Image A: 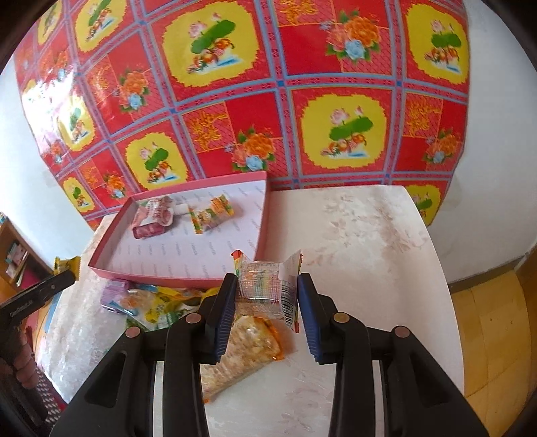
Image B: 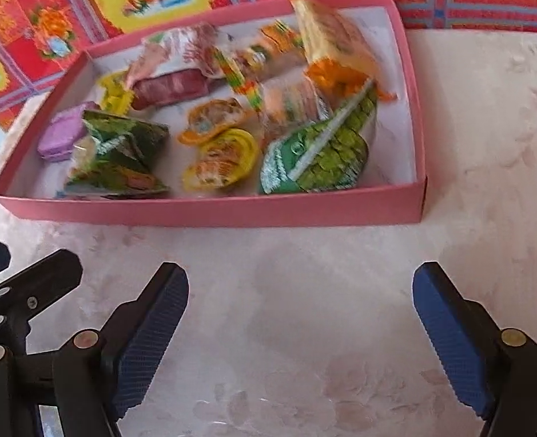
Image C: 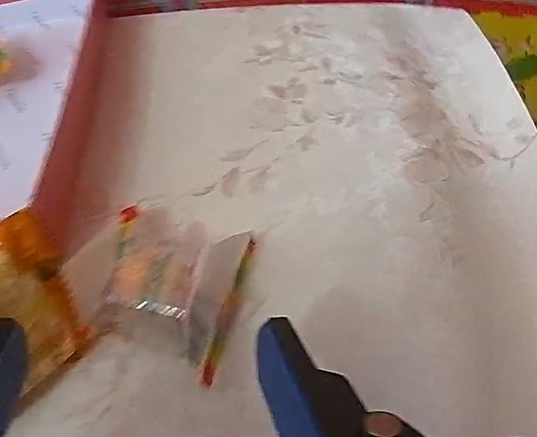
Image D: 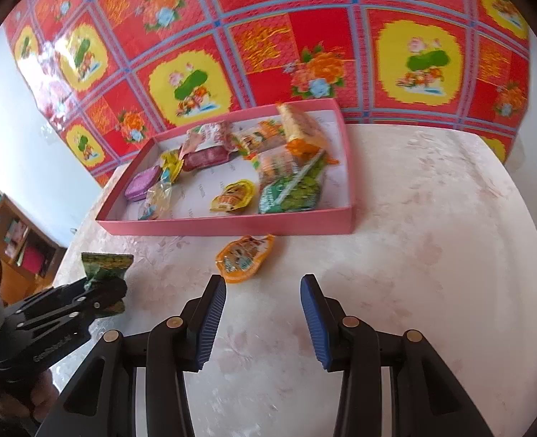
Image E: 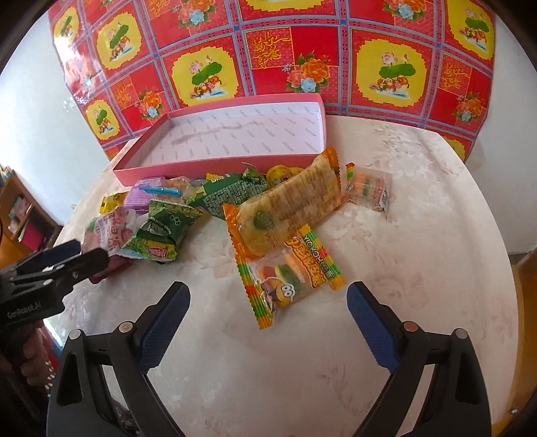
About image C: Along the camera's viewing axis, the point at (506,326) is 155 mm out.
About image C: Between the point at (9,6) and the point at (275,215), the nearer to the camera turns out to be the point at (275,215).
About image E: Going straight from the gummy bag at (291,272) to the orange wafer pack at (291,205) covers 45 mm.
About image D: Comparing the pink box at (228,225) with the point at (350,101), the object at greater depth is the point at (350,101).
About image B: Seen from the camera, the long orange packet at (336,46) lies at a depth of 163 mm.
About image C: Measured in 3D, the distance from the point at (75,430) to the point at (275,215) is 101 mm.
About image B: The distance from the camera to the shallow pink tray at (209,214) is 153 mm.
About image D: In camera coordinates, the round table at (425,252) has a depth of 127 mm.
